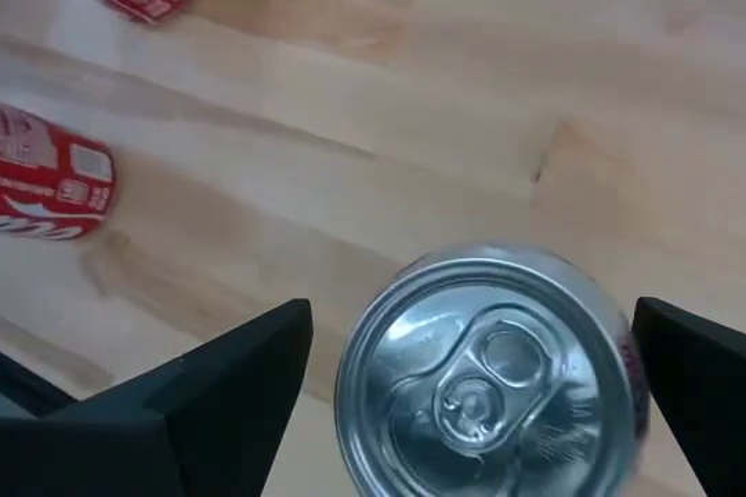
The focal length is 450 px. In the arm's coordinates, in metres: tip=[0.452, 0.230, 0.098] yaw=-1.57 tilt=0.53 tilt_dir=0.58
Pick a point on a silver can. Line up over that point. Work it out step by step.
Silver can: at (491, 387)
Going straight down, the gripper lands at: (484, 326)
Error right in the picture ~ 0.007 m
Error up in the picture ~ -0.009 m
Picture right, in the arm's axes = (cos(yaw), sin(yaw)) = (cos(-1.57), sin(-1.57)) = (0.001, -1.000)
Picture up, in the arm's axes = (-sin(yaw), cos(yaw)) = (1.000, 0.001)
Move = error right * picture right + error up * picture up = 0.007 * (0.001, -1.000) + (-0.009) * (1.000, 0.001) = (-0.009, -0.007) m
New position = tip + move = (0.452, 0.230) + (-0.009, -0.007) = (0.443, 0.223) m
Distance to move = sqrt((-0.009)**2 + (-0.007)**2) = 0.011 m
Lined up before the move (within 0.02 m)? 0.011 < 0.02, so yes
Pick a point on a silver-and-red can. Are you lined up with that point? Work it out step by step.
Silver-and-red can: at (58, 178)
Going straight down, the gripper lands at: (484, 326)
Error right in the picture ~ -0.231 m
Error up in the picture ~ 0.063 m
Picture right, in the arm's axes = (cos(yaw), sin(yaw)) = (cos(-1.57), sin(-1.57)) = (0.001, -1.000)
Picture up, in the arm's axes = (-sin(yaw), cos(yaw)) = (1.000, 0.001)
Move = error right * picture right + error up * picture up = -0.231 * (0.001, -1.000) + 0.063 * (1.000, 0.001) = (0.063, 0.231) m
New position = tip + move = (0.452, 0.230) + (0.063, 0.231) = (0.515, 0.461) m
Distance to move = sqrt(0.063**2 + 0.231**2) = 0.239 m
Lined up (within 0.02 m)? 0.239 >= 0.02, so no
